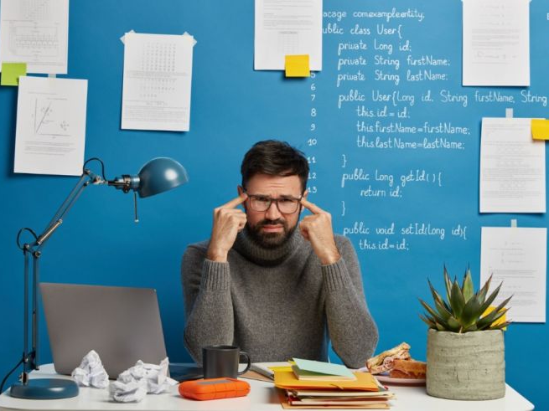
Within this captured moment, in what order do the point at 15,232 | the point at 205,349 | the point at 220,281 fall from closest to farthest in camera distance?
the point at 205,349
the point at 220,281
the point at 15,232

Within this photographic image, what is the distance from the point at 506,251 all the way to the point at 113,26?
1.72m

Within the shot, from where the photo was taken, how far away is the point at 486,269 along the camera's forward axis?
2896 mm

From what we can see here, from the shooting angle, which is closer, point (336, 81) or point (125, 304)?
point (125, 304)

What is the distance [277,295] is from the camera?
95.2 inches

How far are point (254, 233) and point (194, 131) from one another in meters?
0.65

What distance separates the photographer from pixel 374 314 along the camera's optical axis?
9.44ft

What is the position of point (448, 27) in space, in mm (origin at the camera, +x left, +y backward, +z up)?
(-669, -2912, 688)

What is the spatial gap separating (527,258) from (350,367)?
1.02 metres

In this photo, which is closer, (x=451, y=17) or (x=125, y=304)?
(x=125, y=304)

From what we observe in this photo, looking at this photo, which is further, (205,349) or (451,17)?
(451,17)

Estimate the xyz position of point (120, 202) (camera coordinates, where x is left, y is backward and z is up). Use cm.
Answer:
(58, -290, 1)

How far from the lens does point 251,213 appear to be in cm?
240

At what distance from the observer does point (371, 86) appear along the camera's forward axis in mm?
2910

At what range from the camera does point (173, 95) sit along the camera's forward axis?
288 centimetres

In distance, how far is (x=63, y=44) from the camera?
2888 millimetres

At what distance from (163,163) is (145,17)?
123 centimetres

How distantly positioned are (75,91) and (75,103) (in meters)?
0.04

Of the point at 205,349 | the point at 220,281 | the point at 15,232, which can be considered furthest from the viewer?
the point at 15,232

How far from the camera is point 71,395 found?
1.62 meters

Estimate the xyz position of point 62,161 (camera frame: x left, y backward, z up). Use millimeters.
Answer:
(793, -2874, 166)

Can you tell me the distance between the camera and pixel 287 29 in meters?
2.89

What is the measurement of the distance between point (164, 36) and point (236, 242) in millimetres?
911
